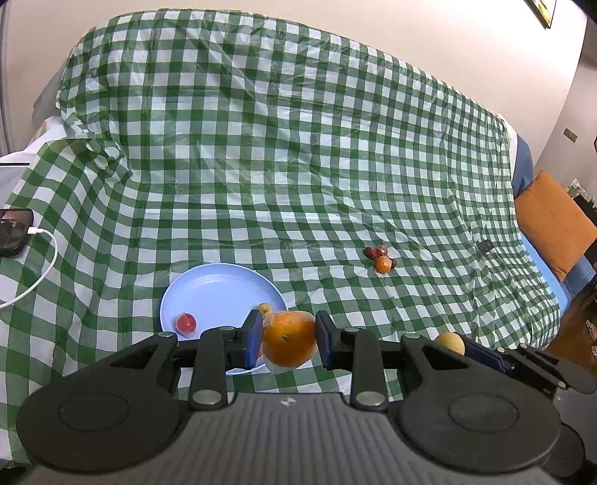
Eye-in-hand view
depth of the green checked cloth at <299, 168> (cm)	69.6
distance from camera to the small red fruit at <186, 323> (cm)	37.2
the spot at pixel <383, 266> to the light blue plate at <213, 291> depth separation (cm)	14.9
farther object (the spot at pixel <177, 214> | the spot at pixel <445, 134>)	spot at pixel <445, 134>
depth to the spot at pixel <428, 48> (cm)	70.2
the spot at pixel <399, 329> depth (from camera) (cm)	48.8
distance from camera to the spot at pixel <96, 242> (cm)	39.6
